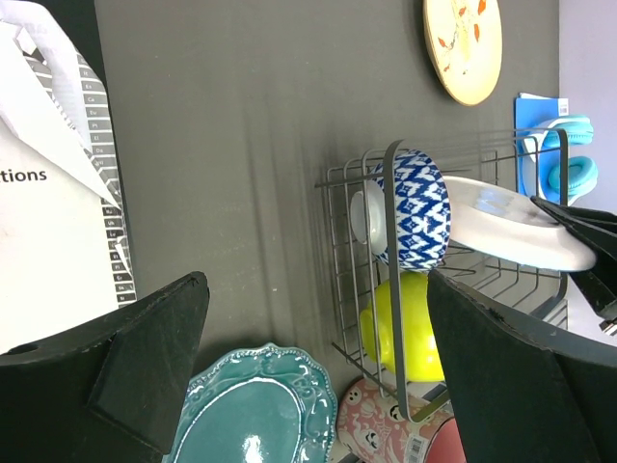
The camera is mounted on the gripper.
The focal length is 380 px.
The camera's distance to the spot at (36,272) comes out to 23.2 centimetres.
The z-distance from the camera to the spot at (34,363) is 6.2 centimetres.
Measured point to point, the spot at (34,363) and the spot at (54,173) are 20.9 centimetres apart.
